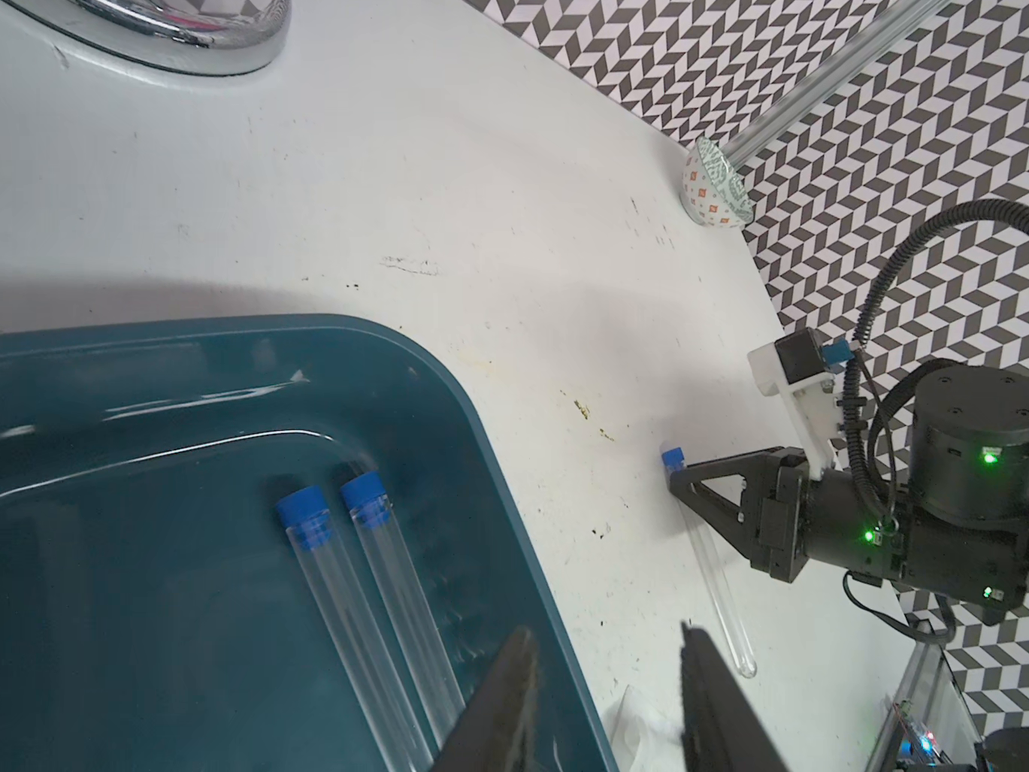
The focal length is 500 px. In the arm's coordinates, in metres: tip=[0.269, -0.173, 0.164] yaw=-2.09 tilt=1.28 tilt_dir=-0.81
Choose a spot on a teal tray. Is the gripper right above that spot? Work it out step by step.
Teal tray: pixel (57, 564)
Where the gripper would land: (288, 706)
Gap right in the image ≈ -0.080 m
Gap up in the image ≈ 0.028 m
Image right, in the arm's axes = (cos(yaw), sin(yaw)) = (cos(-2.09), sin(-2.09)) = (-0.496, -0.868)
Image up, in the arm's axes = (-sin(yaw), cos(yaw)) = (0.868, -0.496)
Move = gap right · image right + gap up · image up = -0.080 · (-0.496, -0.868) + 0.028 · (0.868, -0.496) = (0.064, 0.056) m
Target = tip + move = (0.269, -0.173) + (0.064, 0.056) = (0.333, -0.117) m
Length of the move = √(0.064² + 0.056²) = 0.085 m
Lined up (within 0.02 m)? 0.085 ≥ 0.02, so no
